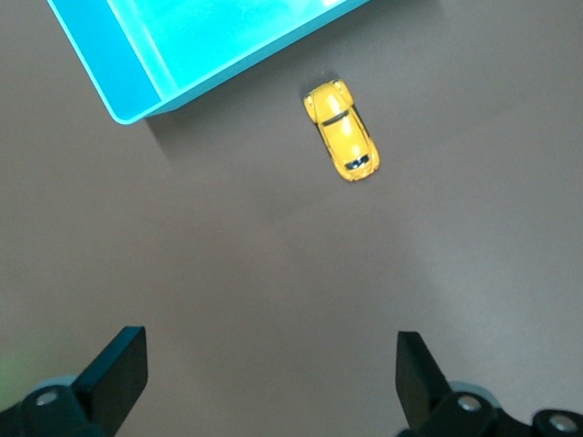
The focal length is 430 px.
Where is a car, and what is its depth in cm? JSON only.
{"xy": [342, 131], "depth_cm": 42.5}
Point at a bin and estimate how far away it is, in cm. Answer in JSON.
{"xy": [230, 3], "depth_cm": 44.3}
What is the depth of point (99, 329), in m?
0.541
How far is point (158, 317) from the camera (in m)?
0.528
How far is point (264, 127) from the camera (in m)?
0.467
